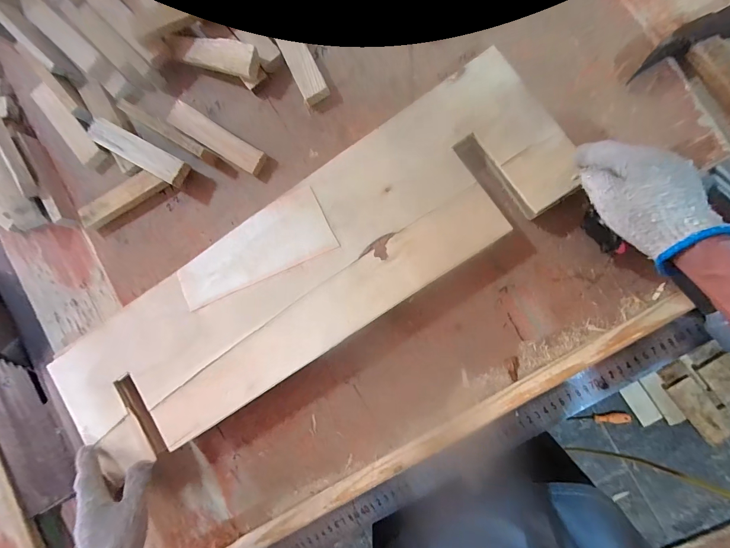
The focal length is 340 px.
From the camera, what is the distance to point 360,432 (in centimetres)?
46.8

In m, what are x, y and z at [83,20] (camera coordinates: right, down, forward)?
(-0.409, -0.369, 0.499)

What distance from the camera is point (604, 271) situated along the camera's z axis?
427 mm

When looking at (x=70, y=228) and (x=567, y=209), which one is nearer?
(x=567, y=209)

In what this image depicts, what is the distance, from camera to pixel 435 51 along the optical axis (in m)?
0.47

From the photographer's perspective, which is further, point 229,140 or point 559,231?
point 229,140

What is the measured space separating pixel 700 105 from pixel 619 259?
208mm

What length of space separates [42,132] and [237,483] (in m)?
0.61

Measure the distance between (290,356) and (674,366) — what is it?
1.23m

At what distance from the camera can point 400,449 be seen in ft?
1.45

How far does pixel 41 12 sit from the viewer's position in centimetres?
51.4

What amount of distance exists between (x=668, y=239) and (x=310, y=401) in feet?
1.42

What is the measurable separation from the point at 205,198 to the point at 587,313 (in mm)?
539

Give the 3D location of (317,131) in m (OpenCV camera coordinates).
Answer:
(-0.068, -0.203, 0.490)

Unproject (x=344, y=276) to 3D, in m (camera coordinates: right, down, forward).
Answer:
(-0.026, 0.003, 0.431)

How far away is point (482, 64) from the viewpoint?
412 millimetres

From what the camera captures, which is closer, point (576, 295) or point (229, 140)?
point (576, 295)

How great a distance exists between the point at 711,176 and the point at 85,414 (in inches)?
32.89

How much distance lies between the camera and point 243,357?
44.7 cm

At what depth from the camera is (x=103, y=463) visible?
47.5cm

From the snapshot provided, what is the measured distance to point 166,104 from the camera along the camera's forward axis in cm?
51.3
